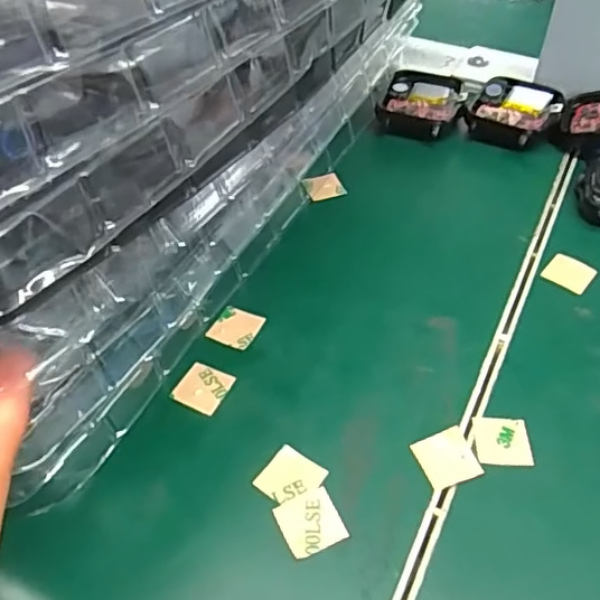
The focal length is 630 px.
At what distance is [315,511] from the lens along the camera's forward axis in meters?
0.17

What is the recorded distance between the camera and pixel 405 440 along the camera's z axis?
18.4 cm

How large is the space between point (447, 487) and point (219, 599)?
6.7cm

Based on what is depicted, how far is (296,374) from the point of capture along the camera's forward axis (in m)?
0.20

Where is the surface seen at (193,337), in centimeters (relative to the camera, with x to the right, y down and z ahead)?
(-3.6, 1.3, 21.3)

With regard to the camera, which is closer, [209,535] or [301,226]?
[209,535]

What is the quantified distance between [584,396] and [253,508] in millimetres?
107

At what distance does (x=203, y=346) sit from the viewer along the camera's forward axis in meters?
0.21

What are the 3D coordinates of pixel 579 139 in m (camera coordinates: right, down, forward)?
(0.123, -0.070, 0.278)

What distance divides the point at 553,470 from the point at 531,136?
16.0cm

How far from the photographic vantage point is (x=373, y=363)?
20.3 centimetres

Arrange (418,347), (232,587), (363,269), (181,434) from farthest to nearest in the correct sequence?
(363,269)
(418,347)
(181,434)
(232,587)

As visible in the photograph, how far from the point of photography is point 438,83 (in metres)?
0.31

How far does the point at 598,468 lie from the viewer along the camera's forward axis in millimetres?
180

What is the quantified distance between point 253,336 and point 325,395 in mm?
34

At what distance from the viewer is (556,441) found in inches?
7.28

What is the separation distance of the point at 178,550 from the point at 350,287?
107 mm

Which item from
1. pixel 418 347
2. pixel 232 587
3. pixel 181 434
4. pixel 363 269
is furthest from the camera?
pixel 363 269

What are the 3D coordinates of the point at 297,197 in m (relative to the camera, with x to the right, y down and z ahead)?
(-0.001, -0.042, 0.259)

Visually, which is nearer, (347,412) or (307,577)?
(307,577)

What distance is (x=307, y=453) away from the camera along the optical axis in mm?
181

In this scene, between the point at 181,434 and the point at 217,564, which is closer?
the point at 217,564

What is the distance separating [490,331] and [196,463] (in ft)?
0.34
